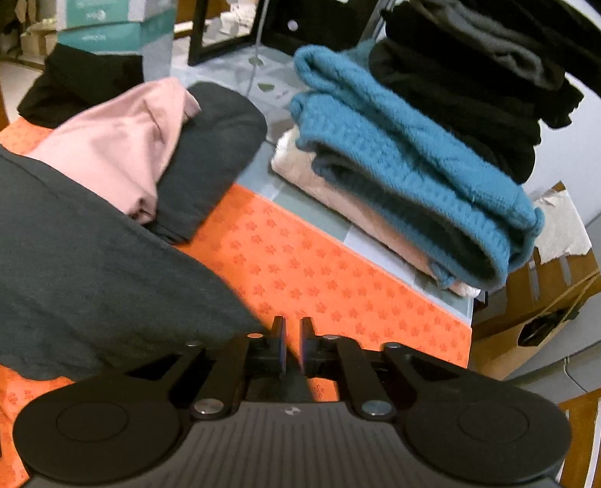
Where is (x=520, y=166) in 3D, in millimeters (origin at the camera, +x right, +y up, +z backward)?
(239, 87, -234)

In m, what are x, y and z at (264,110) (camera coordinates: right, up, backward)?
(-0.059, 0.222, -0.433)

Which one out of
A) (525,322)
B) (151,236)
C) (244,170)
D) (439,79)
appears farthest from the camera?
(525,322)

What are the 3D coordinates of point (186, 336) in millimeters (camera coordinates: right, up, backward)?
(-69, -55, -156)

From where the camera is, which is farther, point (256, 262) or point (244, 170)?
point (244, 170)

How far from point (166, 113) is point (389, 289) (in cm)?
29.1

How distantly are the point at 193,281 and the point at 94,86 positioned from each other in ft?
1.044

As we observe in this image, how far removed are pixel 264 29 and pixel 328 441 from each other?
0.834 meters

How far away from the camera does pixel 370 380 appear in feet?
0.215

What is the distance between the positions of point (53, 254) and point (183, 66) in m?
0.490

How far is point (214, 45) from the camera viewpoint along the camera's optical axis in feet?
1.626

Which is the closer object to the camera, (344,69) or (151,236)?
(151,236)

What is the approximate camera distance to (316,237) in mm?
313

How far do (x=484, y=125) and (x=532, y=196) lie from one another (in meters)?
0.802

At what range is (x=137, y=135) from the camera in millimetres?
206

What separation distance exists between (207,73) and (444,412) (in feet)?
1.981

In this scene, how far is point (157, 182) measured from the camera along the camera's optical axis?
230 mm

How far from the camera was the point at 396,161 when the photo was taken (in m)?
0.248

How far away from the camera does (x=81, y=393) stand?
0.047 metres

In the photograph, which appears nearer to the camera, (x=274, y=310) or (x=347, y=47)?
(x=274, y=310)

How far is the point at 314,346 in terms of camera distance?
0.320ft

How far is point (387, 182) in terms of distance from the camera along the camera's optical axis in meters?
0.242

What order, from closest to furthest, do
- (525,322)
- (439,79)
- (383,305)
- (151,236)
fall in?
1. (151,236)
2. (439,79)
3. (383,305)
4. (525,322)
